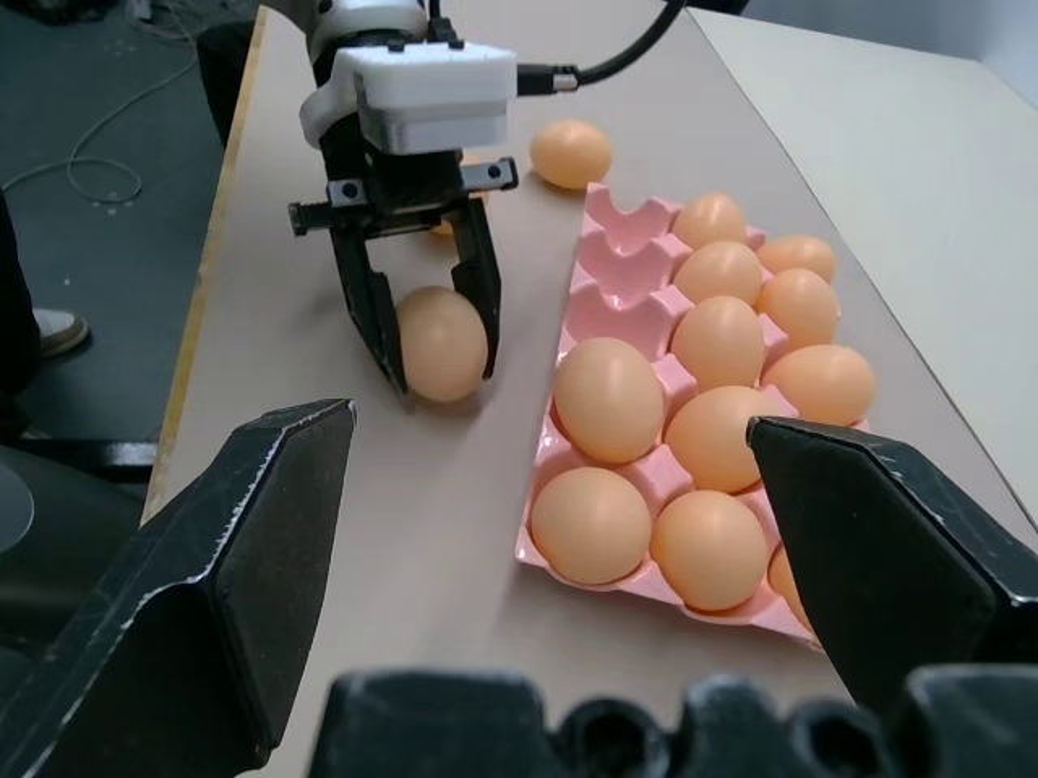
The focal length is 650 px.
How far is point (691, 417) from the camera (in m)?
0.25
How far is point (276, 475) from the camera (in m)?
0.07
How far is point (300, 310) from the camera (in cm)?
28.9
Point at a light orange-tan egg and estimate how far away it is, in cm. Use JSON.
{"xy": [827, 381], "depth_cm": 26.9}
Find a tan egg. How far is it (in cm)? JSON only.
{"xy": [589, 517], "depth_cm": 20.8}
